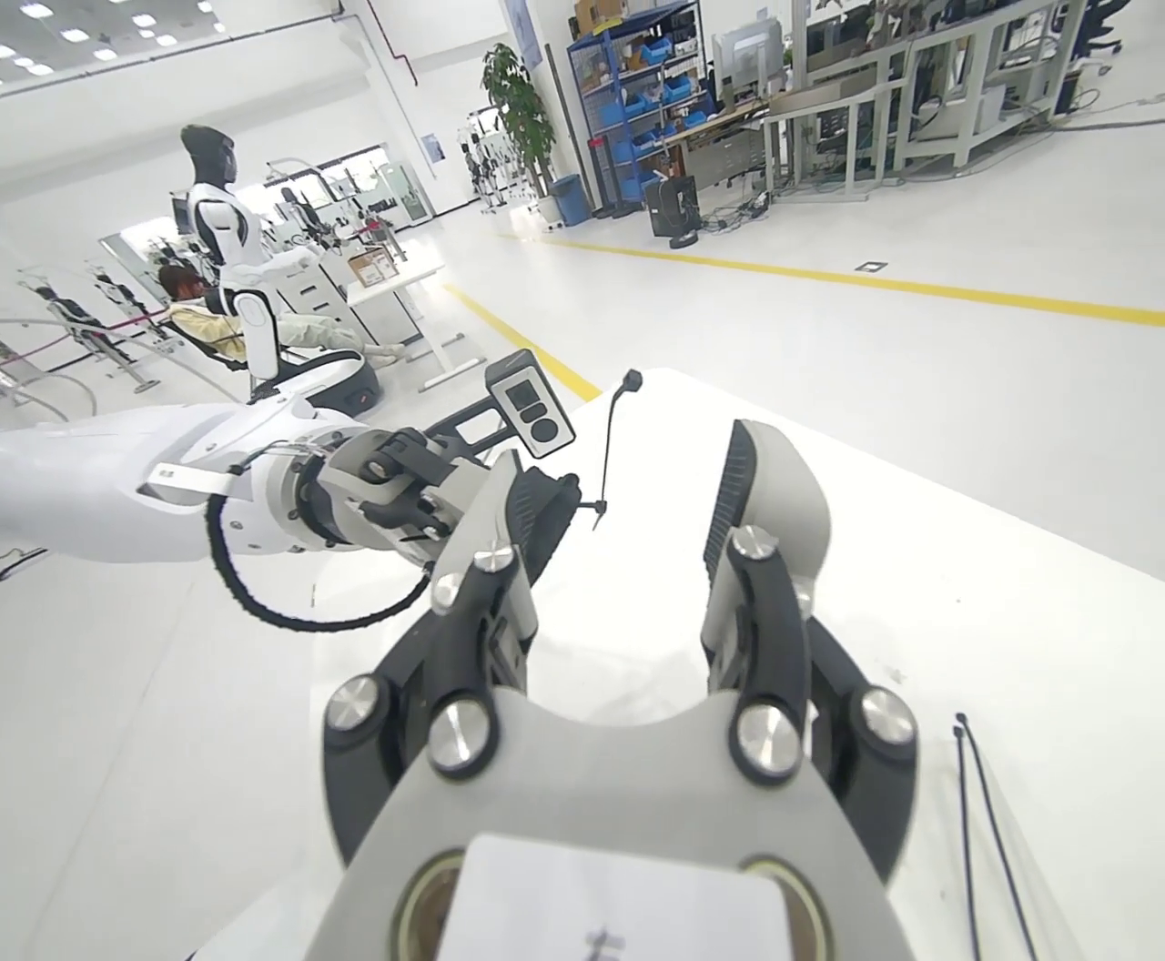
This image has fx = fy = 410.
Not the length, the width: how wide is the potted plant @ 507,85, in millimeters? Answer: 491 millimeters
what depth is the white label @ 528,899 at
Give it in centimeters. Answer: 4.2 centimeters
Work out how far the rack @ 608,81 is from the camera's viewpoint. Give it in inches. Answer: 156.5 inches
